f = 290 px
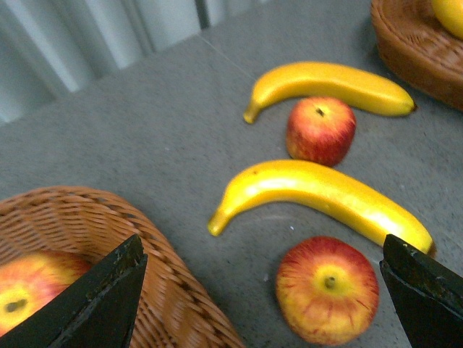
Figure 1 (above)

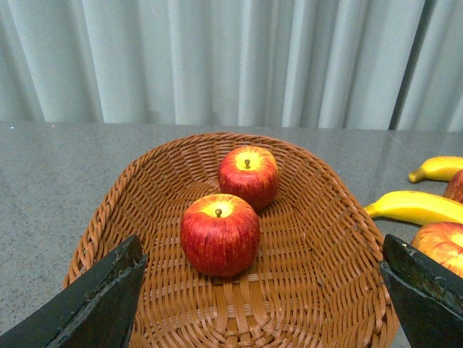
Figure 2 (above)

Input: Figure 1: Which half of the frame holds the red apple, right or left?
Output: Left.
